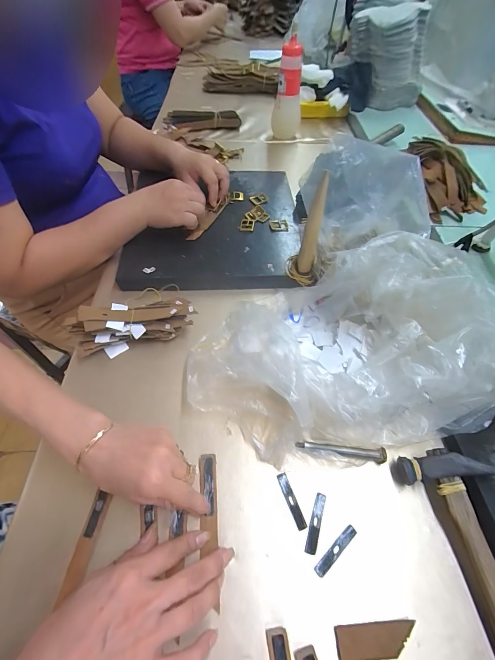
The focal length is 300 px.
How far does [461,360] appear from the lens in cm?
30.3

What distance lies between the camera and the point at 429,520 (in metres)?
0.30

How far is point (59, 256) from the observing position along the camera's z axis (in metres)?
0.44

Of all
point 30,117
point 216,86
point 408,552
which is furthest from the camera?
point 216,86

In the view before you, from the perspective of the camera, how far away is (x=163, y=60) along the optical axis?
1.02 m

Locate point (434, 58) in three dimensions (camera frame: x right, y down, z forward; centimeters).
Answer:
(52.3, -75.8, 83.6)

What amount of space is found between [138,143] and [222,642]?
72.1cm

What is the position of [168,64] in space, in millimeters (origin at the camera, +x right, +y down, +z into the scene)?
(-271, -914, 1030)

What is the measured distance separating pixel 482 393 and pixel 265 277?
30.3cm

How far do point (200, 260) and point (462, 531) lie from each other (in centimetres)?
45.0

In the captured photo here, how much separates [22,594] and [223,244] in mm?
464

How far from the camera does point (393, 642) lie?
25.0cm

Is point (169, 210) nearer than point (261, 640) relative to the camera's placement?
No

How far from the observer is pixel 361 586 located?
271 mm

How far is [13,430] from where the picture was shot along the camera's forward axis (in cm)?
99.1

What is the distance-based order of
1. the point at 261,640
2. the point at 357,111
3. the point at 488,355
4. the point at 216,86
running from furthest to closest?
the point at 216,86, the point at 357,111, the point at 488,355, the point at 261,640

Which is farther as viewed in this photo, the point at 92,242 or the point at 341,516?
the point at 92,242

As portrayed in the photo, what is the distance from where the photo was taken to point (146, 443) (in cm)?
27.0

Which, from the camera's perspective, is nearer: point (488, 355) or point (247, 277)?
point (488, 355)

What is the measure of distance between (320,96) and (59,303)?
0.80 meters

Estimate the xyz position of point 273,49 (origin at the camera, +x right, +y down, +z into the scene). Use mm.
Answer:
(83, -906, 966)

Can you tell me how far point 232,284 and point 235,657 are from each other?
0.40 m

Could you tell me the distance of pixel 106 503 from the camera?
0.30 m
